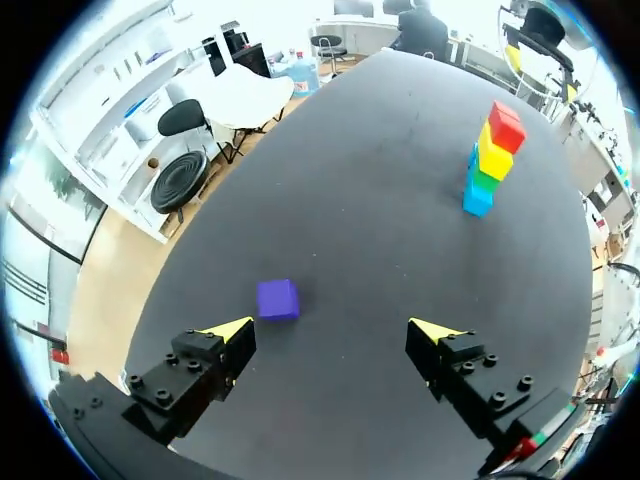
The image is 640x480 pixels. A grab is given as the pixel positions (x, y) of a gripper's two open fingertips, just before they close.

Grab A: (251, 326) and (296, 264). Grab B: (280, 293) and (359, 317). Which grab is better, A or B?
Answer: A

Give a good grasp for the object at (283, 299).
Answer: [[257, 304], [309, 301]]

